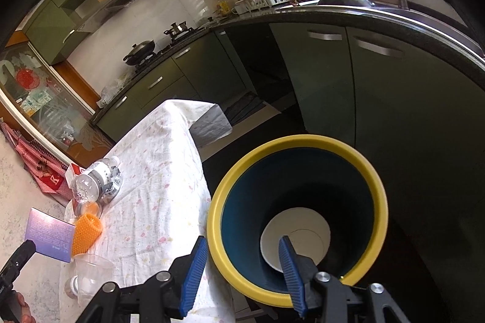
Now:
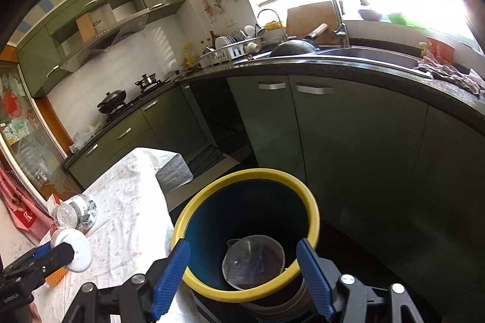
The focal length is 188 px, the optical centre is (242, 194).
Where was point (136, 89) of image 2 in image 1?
[165, 38]
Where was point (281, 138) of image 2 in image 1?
[332, 93]
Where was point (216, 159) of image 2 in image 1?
[256, 107]
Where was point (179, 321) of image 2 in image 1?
[212, 314]
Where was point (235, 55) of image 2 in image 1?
[276, 2]
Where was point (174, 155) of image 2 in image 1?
[211, 106]
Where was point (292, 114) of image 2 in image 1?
[347, 70]
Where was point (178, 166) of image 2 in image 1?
[216, 117]
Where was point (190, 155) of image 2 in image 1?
[228, 102]
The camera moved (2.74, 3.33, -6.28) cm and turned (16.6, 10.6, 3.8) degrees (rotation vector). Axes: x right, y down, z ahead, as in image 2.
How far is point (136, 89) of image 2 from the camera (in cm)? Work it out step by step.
Match in image 1: (165, 38)
Lens distortion: too large to triangulate
Depth by eye ≈ 154.2 cm
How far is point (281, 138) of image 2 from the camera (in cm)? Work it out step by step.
Match in image 1: (332, 93)
Lens distortion: too large to triangulate
Depth by eye ≈ 73.3 cm
